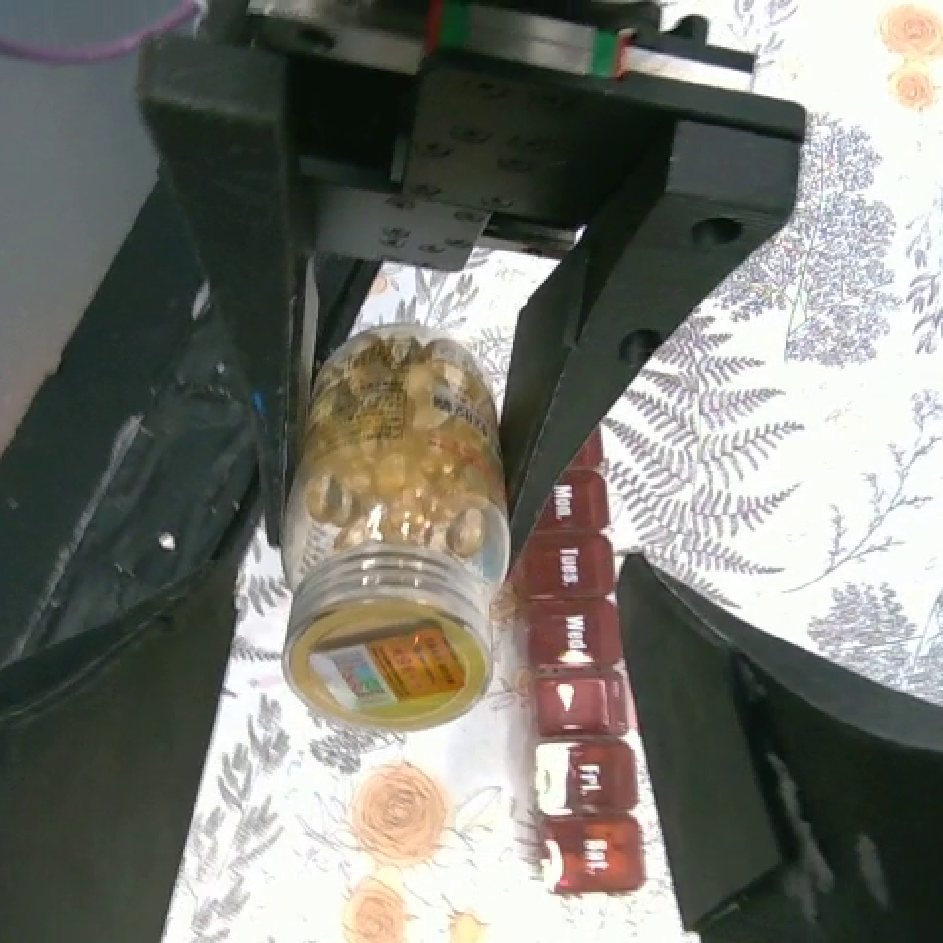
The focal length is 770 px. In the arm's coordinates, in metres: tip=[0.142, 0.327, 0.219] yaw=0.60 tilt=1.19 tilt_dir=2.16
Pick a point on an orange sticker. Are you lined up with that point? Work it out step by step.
Orange sticker: pixel (419, 666)
Going straight down, the gripper lands at: (427, 579)
Error right in the image ≈ -0.001 m
Error up in the image ≈ -0.016 m
Image right, in the arm's axes = (cos(yaw), sin(yaw)) = (cos(0.60), sin(0.60)) = (0.825, 0.565)
Image up, in the arm's axes = (-sin(yaw), cos(yaw)) = (-0.565, 0.825)
Move = error right * image right + error up * image up = -0.001 * (0.825, 0.565) + (-0.016) * (-0.565, 0.825) = (0.008, -0.014) m
Target = tip + move = (0.142, 0.327) + (0.008, -0.014) = (0.150, 0.313) m
Length of the move = sqrt(0.008^2 + (-0.014)^2) = 0.016 m
Lined up (within 0.02 m)? 0.016 < 0.02, so yes
